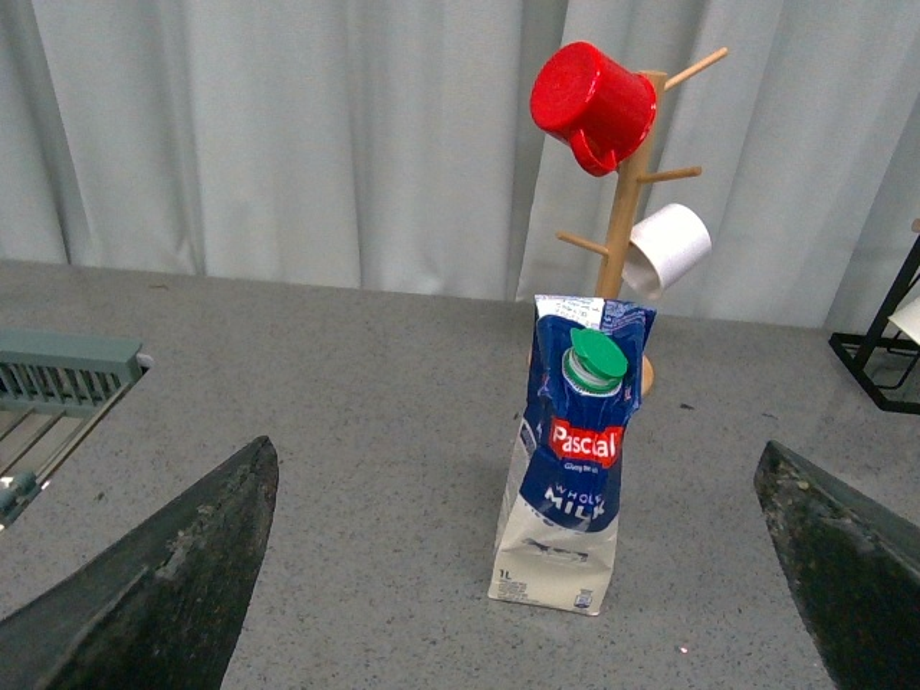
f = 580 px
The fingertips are 28 cm off the table.
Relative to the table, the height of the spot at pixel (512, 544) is 7 cm.
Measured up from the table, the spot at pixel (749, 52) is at 30 cm.
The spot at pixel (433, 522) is 0 cm above the table.
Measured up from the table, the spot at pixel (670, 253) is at 14 cm.
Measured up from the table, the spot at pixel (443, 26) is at 30 cm.
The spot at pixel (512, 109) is 23 cm above the table.
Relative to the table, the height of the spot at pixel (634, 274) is 10 cm.
